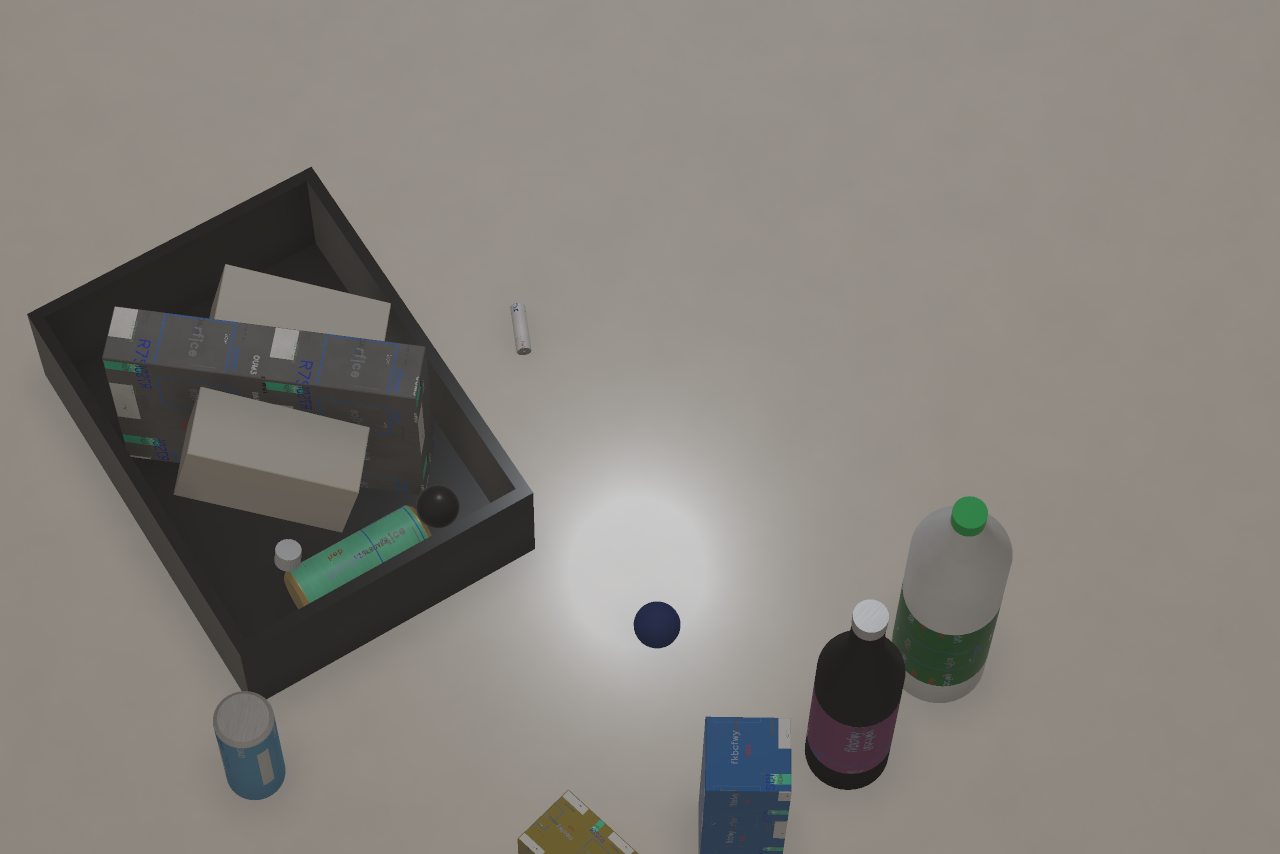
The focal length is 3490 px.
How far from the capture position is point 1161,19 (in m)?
3.508

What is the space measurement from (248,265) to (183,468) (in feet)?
0.996

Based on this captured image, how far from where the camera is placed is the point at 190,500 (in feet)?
10.659

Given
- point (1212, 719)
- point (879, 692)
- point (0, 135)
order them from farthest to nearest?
point (0, 135) → point (1212, 719) → point (879, 692)

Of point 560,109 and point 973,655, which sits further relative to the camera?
point 560,109

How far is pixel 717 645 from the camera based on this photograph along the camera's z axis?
3.193 m

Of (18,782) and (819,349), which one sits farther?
(819,349)

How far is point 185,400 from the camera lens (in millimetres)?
3145

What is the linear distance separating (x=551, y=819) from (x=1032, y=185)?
0.870m

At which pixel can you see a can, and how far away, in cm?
(249, 745), 300.2 cm

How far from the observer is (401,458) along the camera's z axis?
3190 millimetres

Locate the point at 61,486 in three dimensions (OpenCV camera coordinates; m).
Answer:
(-0.540, 0.056, 3.257)

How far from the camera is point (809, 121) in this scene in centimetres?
344.8

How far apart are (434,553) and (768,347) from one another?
16.61 inches

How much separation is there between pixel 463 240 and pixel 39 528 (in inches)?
19.50

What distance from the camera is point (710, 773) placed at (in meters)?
2.917

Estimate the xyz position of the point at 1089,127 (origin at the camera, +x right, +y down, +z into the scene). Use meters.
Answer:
(0.444, -0.296, 3.449)

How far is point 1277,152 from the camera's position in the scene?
3.439m
